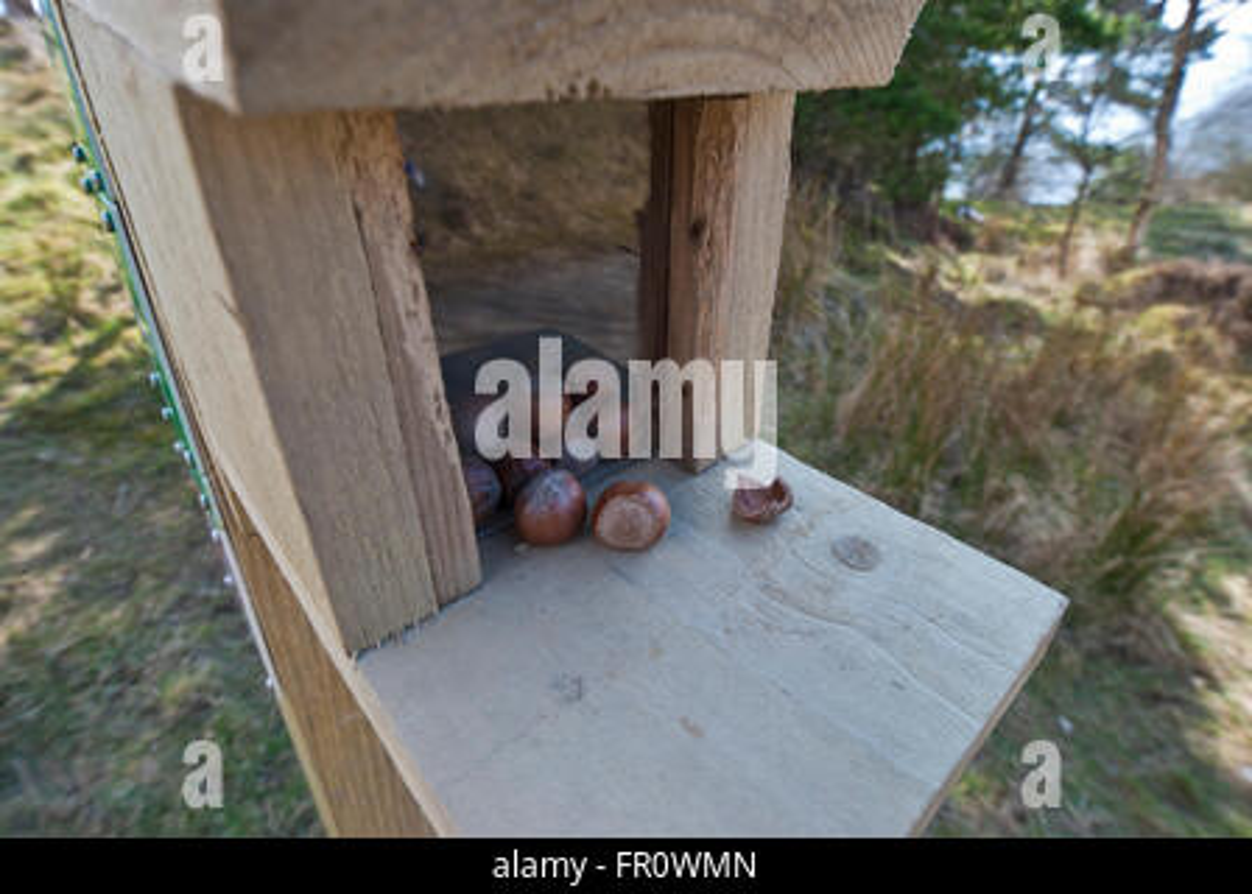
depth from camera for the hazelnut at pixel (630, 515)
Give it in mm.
About 221 millimetres.
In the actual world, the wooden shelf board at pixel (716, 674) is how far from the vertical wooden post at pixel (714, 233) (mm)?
Roughly 110 millimetres.
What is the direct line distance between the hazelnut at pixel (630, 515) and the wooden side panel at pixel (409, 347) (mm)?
I'd say 81 millimetres.
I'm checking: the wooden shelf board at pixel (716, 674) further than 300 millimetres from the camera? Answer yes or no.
No
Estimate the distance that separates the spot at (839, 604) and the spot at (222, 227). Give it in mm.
160 millimetres or so.
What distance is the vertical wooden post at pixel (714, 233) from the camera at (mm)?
About 209 millimetres from the camera.
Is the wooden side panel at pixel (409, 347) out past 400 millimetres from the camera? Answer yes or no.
No
